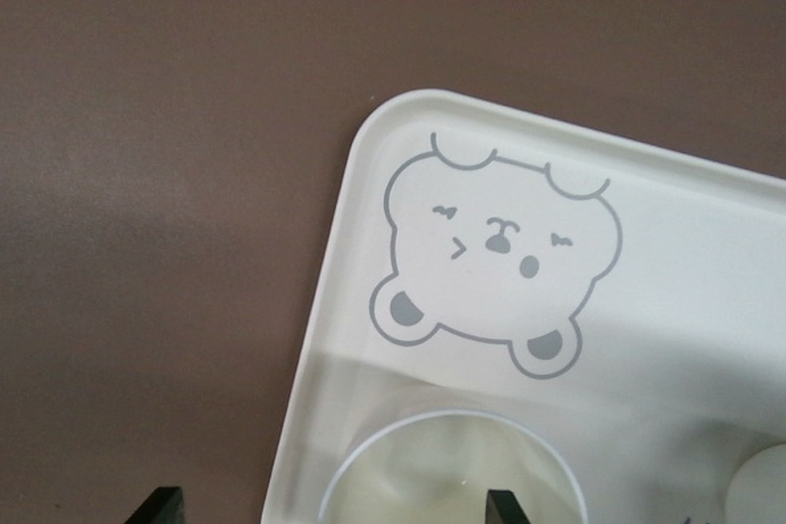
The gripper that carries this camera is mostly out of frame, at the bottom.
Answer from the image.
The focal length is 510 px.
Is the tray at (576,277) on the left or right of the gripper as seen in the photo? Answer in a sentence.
It's right for the tray.
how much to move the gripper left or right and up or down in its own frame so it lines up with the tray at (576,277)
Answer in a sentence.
Go 0.100 metres to the right and 0.077 metres up.
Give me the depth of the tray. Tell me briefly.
About 0.220 metres.
